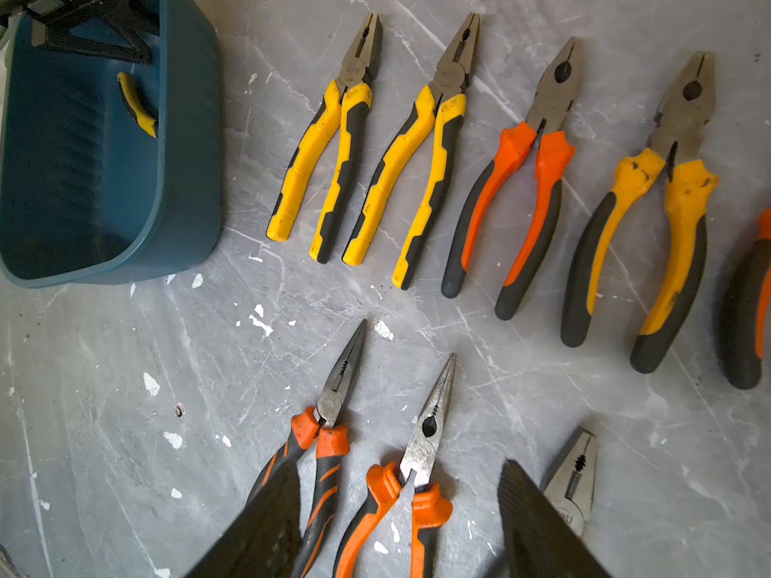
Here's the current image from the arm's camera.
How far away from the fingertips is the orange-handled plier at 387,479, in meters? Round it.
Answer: Estimated at 0.12 meters.
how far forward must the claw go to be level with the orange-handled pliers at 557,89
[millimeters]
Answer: About 168 millimeters, forward only.
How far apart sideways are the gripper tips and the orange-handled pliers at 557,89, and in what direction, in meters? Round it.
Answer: Approximately 0.10 meters right.
